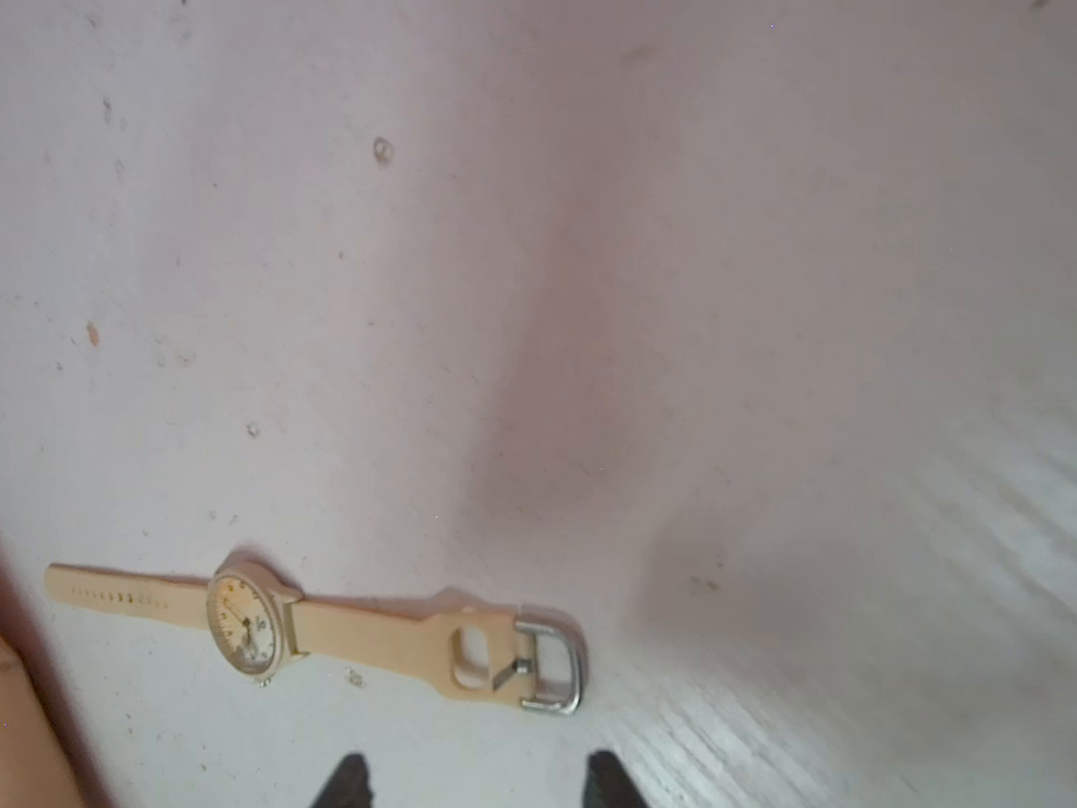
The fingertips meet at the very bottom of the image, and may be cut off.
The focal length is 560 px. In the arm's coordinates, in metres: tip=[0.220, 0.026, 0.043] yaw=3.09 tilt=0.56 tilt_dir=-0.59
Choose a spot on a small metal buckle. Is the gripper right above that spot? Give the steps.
Small metal buckle: at (560, 707)
Where the gripper would land: (570, 681)
Error right in the image ≈ -0.003 m
Error up in the image ≈ -0.006 m
Image right, in the arm's axes = (cos(yaw), sin(yaw)) = (cos(3.09), sin(3.09)) = (-0.999, 0.052)
Image up, in the arm's axes = (-sin(yaw), cos(yaw)) = (-0.052, -0.999)
Move = error right * image right + error up * image up = -0.003 * (-0.999, 0.052) + (-0.006) * (-0.052, -0.999) = (0.003, 0.006) m
New position = tip + move = (0.220, 0.026) + (0.003, 0.006) = (0.223, 0.032) m
Distance to move = sqrt(0.003^2 + 0.006^2) = 0.007 m
Lined up (within 0.02 m)? 0.007 < 0.02, so yes
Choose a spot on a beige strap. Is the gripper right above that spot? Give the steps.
Beige strap: at (367, 638)
Where the gripper would land: (570, 681)
Error right in the image ≈ -0.058 m
Error up in the image ≈ -0.004 m
Image right, in the arm's axes = (cos(yaw), sin(yaw)) = (cos(3.09), sin(3.09)) = (-0.999, 0.052)
Image up, in the arm's axes = (-sin(yaw), cos(yaw)) = (-0.052, -0.999)
Move = error right * image right + error up * image up = -0.058 * (-0.999, 0.052) + (-0.004) * (-0.052, -0.999) = (0.058, 0.001) m
New position = tip + move = (0.220, 0.026) + (0.058, 0.001) = (0.278, 0.027) m
Distance to move = sqrt(0.058^2 + 0.001^2) = 0.058 m
Lined up (within 0.02 m)? 0.058 >= 0.02, so no
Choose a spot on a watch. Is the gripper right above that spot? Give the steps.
Watch: at (268, 627)
Where the gripper would land: (570, 681)
Error right in the image ≈ -0.094 m
Error up in the image ≈ -0.008 m (measured in the arm's xy plane; from this camera angle, the point appears above the landing spot)
Image right, in the arm's axes = (cos(yaw), sin(yaw)) = (cos(3.09), sin(3.09)) = (-0.999, 0.052)
Image up, in the arm's axes = (-sin(yaw), cos(yaw)) = (-0.052, -0.999)
Move = error right * image right + error up * image up = -0.094 * (-0.999, 0.052) + (-0.008) * (-0.052, -0.999) = (0.094, 0.003) m
New position = tip + move = (0.220, 0.026) + (0.094, 0.003) = (0.314, 0.029) m
Distance to move = sqrt(0.094^2 + 0.003^2) = 0.094 m
Lined up (within 0.02 m)? 0.094 >= 0.02, so no
